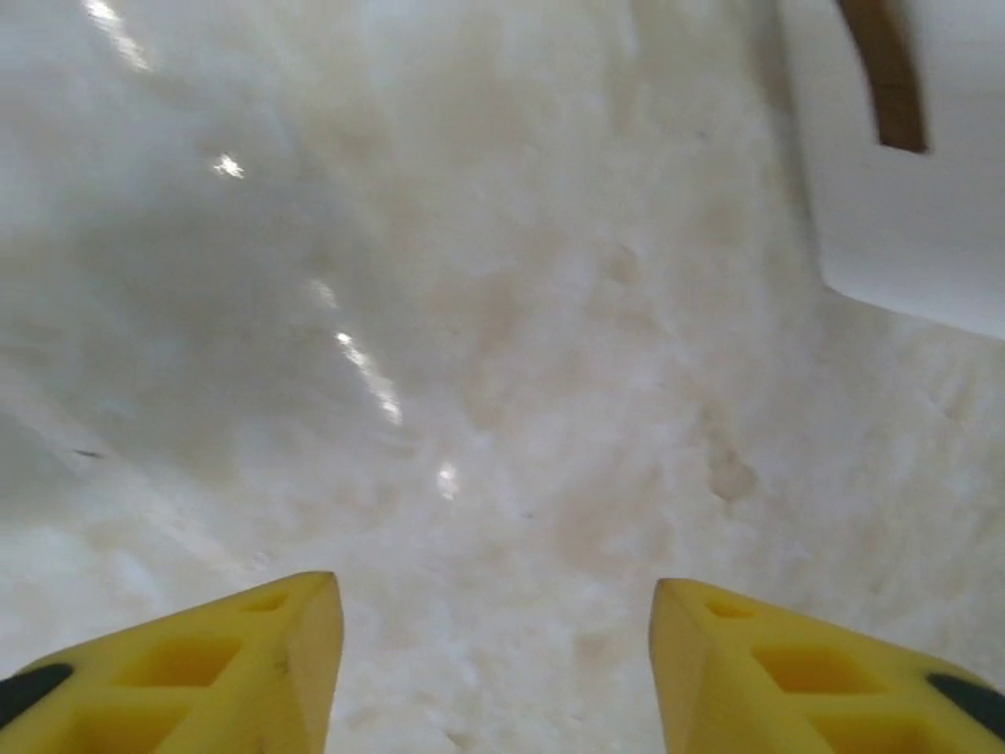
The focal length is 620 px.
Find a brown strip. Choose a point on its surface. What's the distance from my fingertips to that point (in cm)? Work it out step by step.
Where the fingertips would meet: pixel (497, 607), depth ≈ 9.4 cm
Brown strip: pixel (888, 79), depth ≈ 20.1 cm
Ahead = object depth − fingertip depth = 20.1 − 9.4 = 10.7 cm
Right of the fingertips ≈ 13.0 cm
Down from the fingertips ≈ -13.4 cm
Total distance = √(ahead² + right² + down²) = √(10.7² + 13.0² + (-13.4)²) = 21.5 cm
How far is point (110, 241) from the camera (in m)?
0.167
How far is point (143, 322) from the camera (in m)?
0.178
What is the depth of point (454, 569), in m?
0.263
